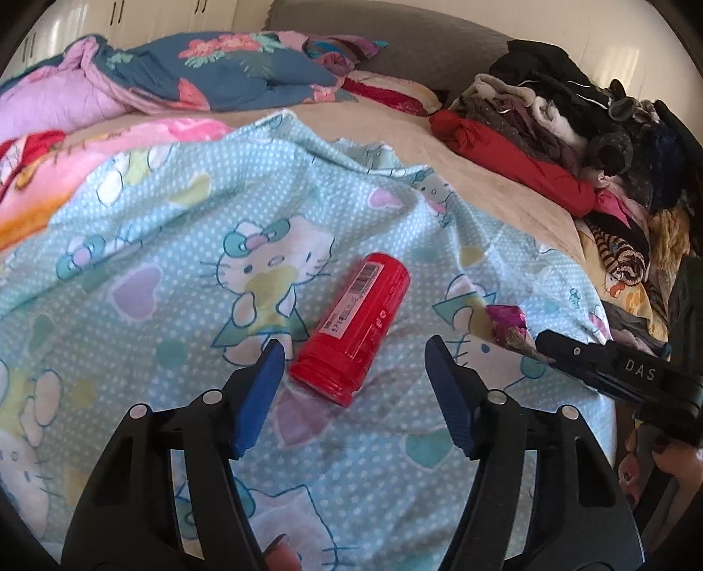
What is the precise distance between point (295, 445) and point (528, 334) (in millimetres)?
170

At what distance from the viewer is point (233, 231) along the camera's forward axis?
17.5 centimetres

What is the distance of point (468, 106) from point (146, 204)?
2.532ft

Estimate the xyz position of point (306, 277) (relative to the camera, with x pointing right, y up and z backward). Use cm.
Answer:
(-2.8, 0.1, -16.6)

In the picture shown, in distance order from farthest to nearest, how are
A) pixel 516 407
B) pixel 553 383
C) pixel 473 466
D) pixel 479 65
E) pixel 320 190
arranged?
pixel 479 65
pixel 320 190
pixel 553 383
pixel 473 466
pixel 516 407

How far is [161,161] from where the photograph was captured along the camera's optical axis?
17.5cm

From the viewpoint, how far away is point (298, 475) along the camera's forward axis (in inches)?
3.78

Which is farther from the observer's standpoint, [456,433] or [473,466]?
[473,466]

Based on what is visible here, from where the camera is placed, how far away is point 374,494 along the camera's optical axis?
9.6cm

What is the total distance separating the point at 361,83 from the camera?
959 millimetres

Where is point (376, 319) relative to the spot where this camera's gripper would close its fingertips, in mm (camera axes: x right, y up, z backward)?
(13, 14, -9)

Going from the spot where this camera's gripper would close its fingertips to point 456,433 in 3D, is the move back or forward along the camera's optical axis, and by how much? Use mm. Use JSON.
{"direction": "back", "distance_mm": 58}

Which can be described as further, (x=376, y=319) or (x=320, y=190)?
(x=320, y=190)

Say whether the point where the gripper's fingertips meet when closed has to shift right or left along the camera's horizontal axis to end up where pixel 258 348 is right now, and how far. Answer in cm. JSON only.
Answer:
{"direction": "left", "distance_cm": 4.8}

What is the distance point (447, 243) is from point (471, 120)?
0.567 metres

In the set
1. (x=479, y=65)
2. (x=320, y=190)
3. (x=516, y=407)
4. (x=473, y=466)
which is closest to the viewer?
(x=516, y=407)

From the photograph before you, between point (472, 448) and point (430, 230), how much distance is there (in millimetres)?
200

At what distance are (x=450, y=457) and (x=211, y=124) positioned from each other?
43.2 centimetres

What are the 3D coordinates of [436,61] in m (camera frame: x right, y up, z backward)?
(0.424, 1.082, -0.966)

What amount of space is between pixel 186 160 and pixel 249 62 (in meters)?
0.520

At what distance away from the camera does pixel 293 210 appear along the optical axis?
0.199m

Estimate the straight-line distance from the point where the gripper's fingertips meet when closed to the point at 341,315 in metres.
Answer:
0.018

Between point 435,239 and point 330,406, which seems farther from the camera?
point 435,239

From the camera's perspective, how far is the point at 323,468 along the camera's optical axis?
0.332ft

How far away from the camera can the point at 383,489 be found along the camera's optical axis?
0.098 metres

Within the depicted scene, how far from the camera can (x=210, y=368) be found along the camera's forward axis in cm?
11.9

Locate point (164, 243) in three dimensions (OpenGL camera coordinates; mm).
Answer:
(-121, 23, -143)
